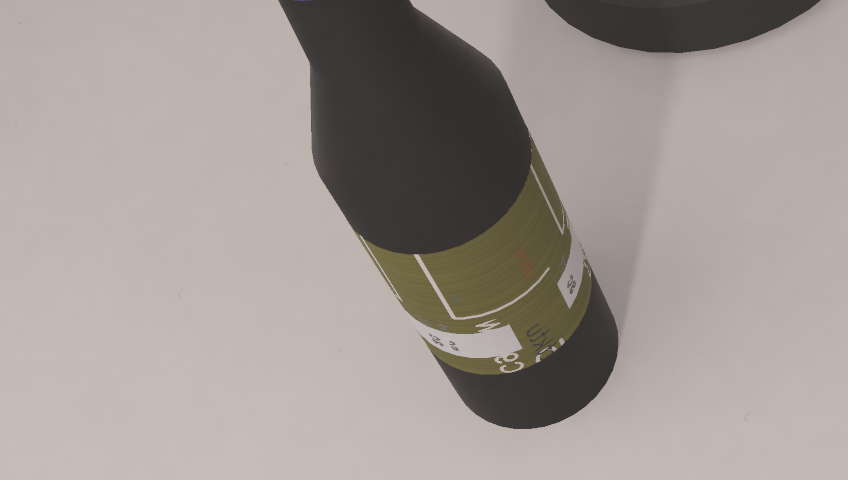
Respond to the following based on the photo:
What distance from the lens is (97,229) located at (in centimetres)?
74.3

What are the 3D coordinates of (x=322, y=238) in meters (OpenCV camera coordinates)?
(-0.038, -0.001, 0.707)

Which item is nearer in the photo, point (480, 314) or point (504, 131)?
point (504, 131)

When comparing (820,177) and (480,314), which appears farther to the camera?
(820,177)

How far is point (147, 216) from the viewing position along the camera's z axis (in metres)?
0.739

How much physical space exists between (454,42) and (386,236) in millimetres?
60

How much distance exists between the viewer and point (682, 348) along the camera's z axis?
0.636m

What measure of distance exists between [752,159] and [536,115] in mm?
86

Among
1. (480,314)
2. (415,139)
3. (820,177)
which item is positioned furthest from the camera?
(820,177)

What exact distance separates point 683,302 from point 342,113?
0.182 m

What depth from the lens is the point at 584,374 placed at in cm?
62.3

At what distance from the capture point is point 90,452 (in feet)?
2.257

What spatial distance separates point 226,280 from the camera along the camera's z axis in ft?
2.330

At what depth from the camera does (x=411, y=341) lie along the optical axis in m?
0.670

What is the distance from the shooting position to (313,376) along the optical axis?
2.216 ft

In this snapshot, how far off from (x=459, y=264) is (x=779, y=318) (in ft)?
0.445

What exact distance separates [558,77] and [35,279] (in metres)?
0.218

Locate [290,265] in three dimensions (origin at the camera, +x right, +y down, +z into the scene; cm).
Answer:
(-5.0, 0.9, 70.5)

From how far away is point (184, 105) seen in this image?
2.505ft

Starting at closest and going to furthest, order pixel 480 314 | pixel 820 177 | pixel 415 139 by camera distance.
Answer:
pixel 415 139 → pixel 480 314 → pixel 820 177

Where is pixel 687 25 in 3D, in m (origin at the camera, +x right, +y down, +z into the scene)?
(0.095, -0.077, 0.682)

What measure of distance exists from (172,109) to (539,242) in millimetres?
247

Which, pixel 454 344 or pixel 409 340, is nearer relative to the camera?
pixel 454 344
